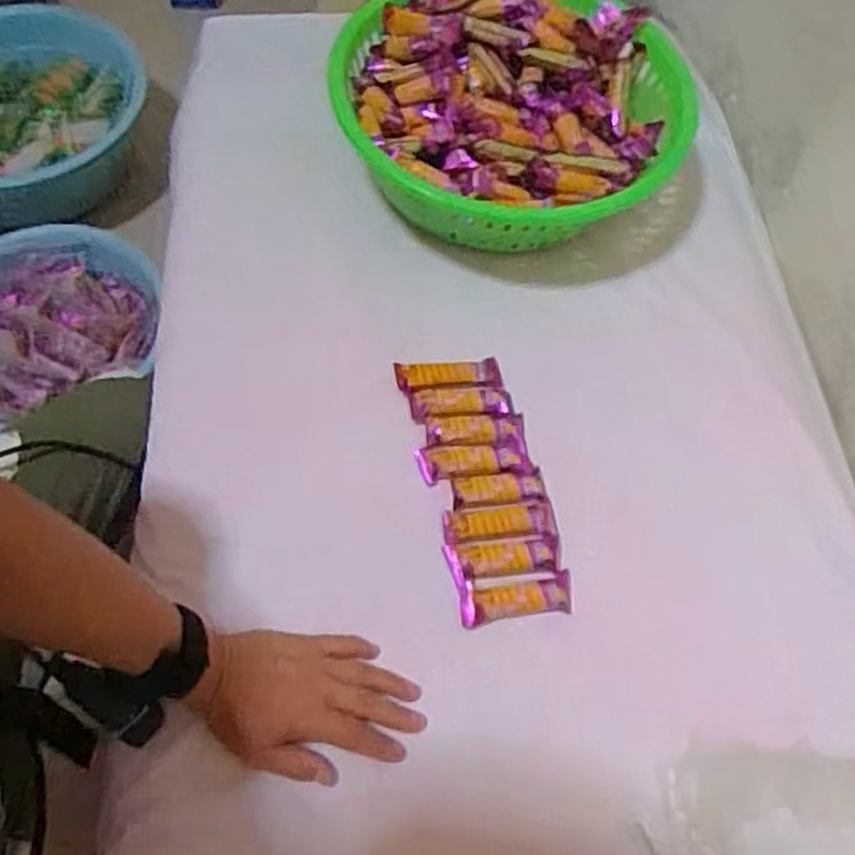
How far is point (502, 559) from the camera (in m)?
0.614
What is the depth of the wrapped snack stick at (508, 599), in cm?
61.2
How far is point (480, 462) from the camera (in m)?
0.657
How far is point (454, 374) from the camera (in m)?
0.696
